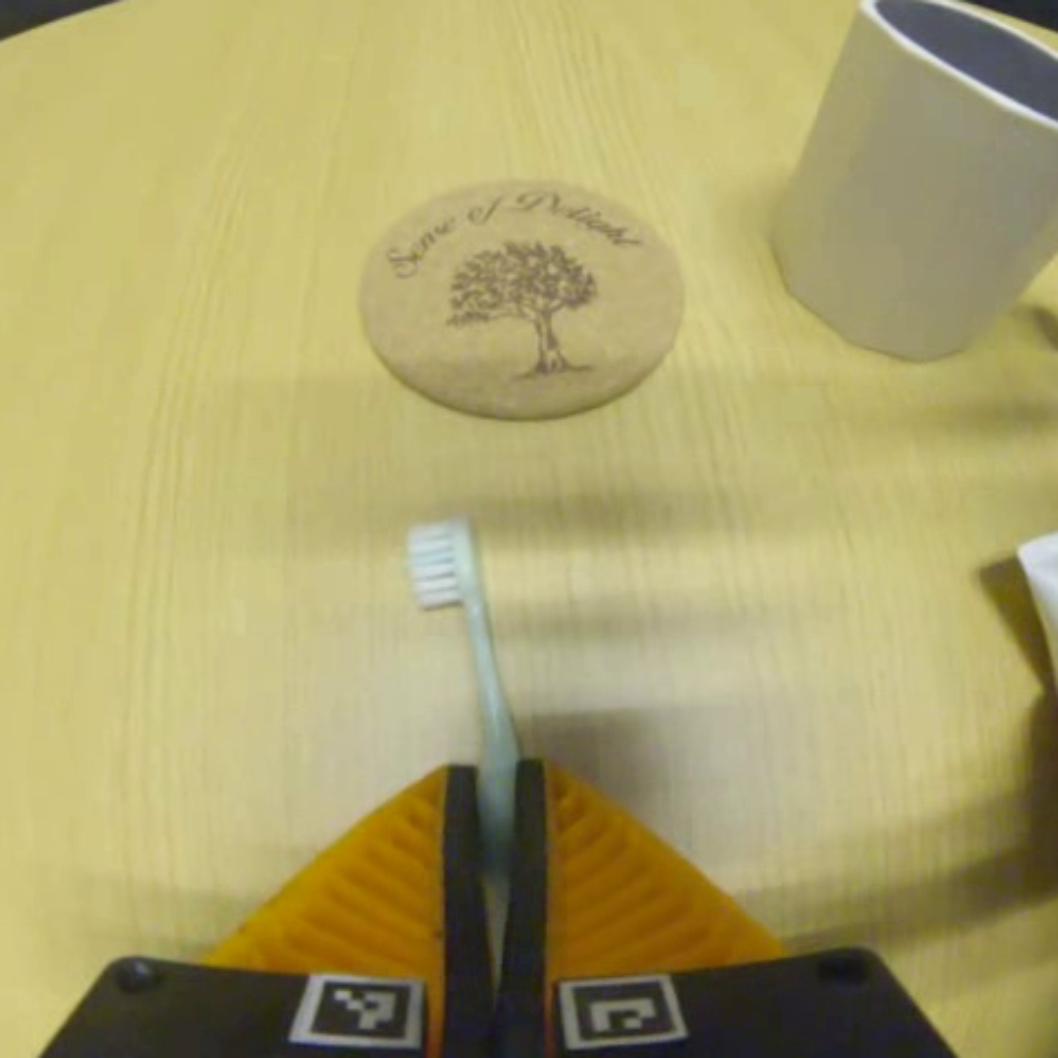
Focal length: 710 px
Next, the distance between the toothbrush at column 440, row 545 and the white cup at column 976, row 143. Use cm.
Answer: 16.2cm
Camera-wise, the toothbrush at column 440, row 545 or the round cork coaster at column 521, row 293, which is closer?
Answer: The toothbrush
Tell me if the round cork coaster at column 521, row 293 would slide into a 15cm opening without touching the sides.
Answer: Yes
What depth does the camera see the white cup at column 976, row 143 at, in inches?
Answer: 4.2in
